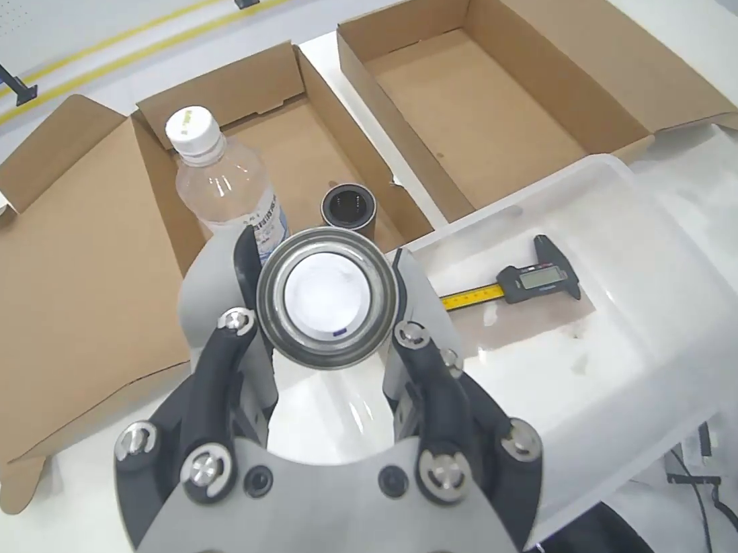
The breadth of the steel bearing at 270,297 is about 4.7 centimeters.
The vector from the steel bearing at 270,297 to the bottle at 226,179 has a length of 14.1 centimeters.
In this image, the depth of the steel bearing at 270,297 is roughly 10.7 centimeters.
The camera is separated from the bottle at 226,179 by 22.1 centimeters.
